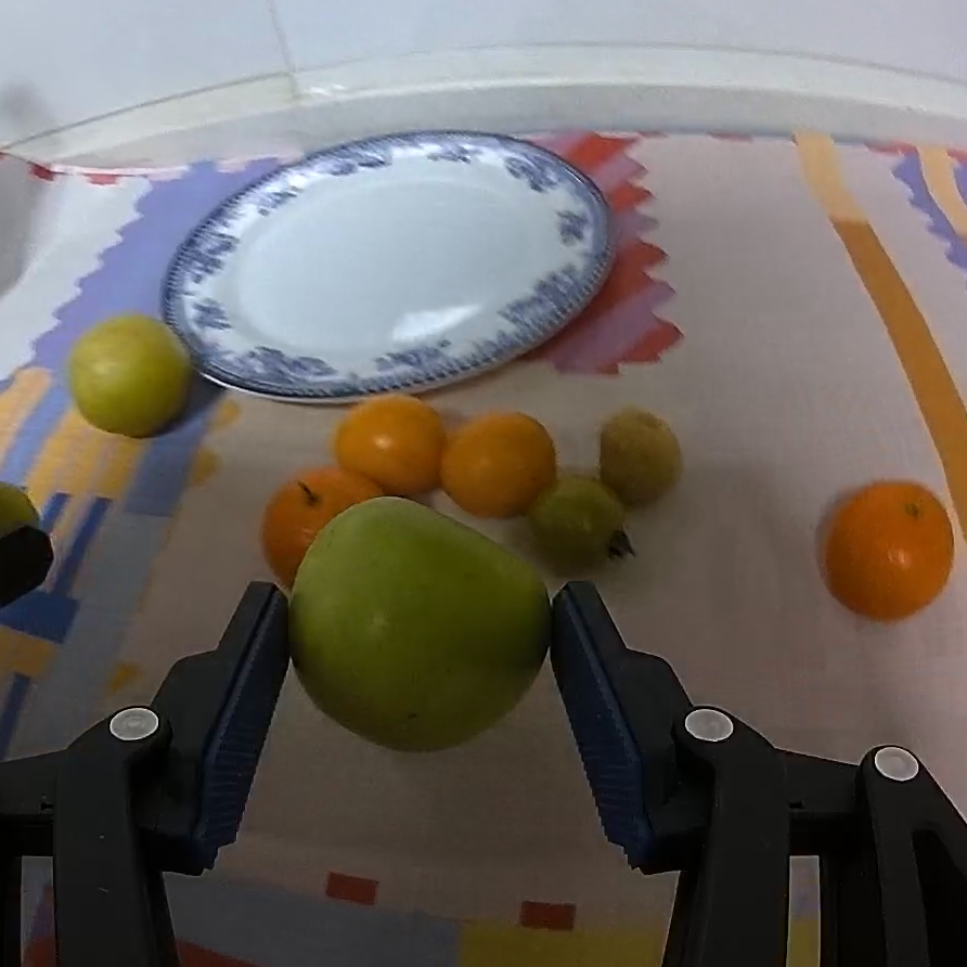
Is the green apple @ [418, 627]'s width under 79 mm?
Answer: Yes.
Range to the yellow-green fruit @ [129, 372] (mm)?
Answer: 236 mm.
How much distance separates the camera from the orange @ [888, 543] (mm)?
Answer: 145 mm.
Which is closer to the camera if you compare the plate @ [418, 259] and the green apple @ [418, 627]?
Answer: The green apple.
